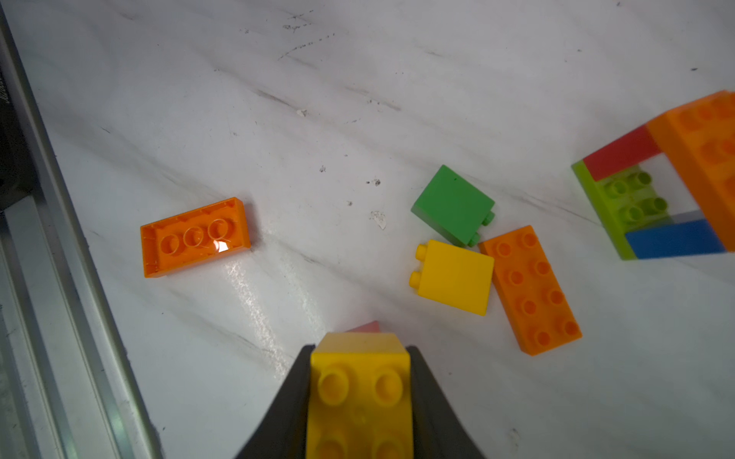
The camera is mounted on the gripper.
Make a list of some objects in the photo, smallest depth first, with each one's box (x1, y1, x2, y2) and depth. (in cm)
1. red toy brick: [583, 125, 662, 181], 13.3 cm
2. orange toy brick: [479, 226, 582, 356], 14.5 cm
3. green toy brick: [411, 165, 495, 247], 15.5 cm
4. lime green toy brick: [572, 161, 671, 260], 15.7 cm
5. orange toy brick: [140, 198, 251, 278], 16.7 cm

